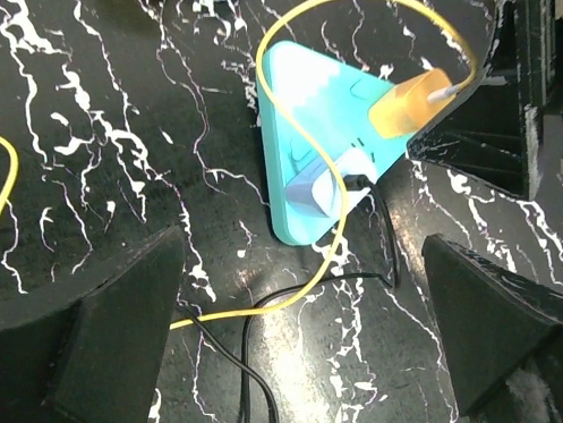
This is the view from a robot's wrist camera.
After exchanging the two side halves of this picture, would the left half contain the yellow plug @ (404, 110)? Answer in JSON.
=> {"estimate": "yes"}
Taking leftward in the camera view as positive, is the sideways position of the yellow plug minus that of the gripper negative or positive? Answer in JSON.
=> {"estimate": "negative"}
